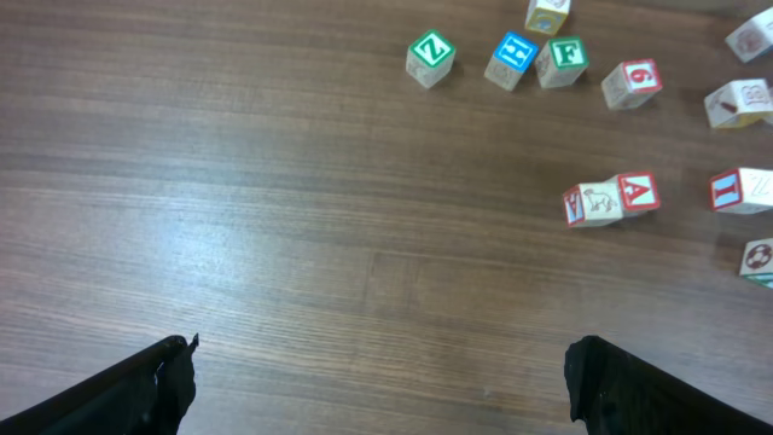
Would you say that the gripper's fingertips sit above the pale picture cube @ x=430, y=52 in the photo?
No.
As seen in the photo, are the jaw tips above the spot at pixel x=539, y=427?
Yes.
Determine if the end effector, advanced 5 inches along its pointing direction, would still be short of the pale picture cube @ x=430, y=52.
Yes.
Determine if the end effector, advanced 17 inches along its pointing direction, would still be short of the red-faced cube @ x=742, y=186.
No.
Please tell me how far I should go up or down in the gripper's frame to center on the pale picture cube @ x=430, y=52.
The gripper should go 2.1 inches up.
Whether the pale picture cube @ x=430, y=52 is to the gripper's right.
Yes.
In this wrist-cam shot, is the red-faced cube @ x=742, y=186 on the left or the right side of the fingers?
Confirmed: right.
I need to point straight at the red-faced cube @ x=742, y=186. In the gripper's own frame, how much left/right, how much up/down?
Move 11.1 inches right and 1.6 inches down.
